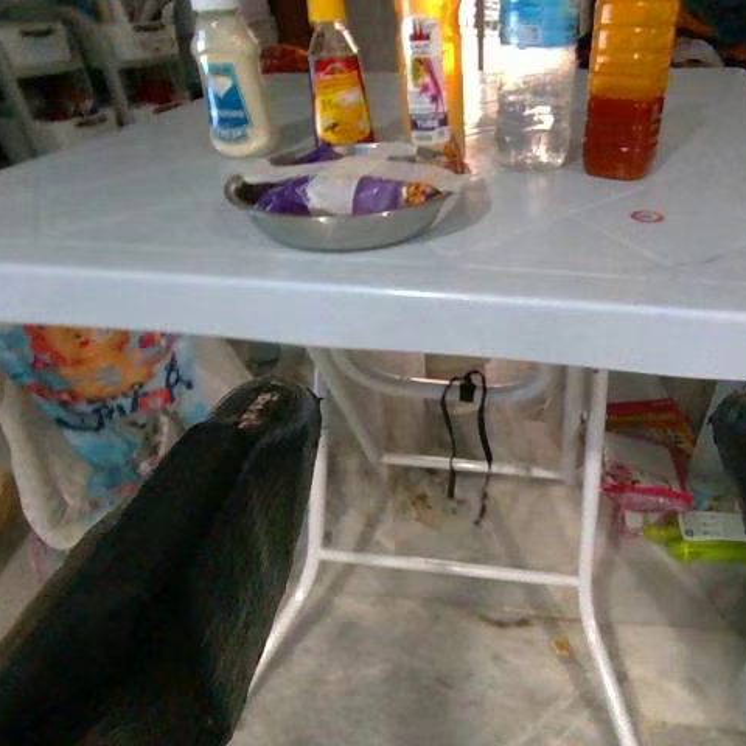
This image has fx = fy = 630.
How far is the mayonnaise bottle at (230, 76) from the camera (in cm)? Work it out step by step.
True size ≈ 5.3 cm
Edge pixels: (203, 82), (260, 70)
Size in pixels = √((260 − 203)² + (82 − 70)²) = 58 px
Distance = focal length × true size / size in pixels = 630 × 5.3 / 58 = 57.6 cm
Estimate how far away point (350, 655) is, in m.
0.920
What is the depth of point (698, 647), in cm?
90.7
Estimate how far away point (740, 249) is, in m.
0.373
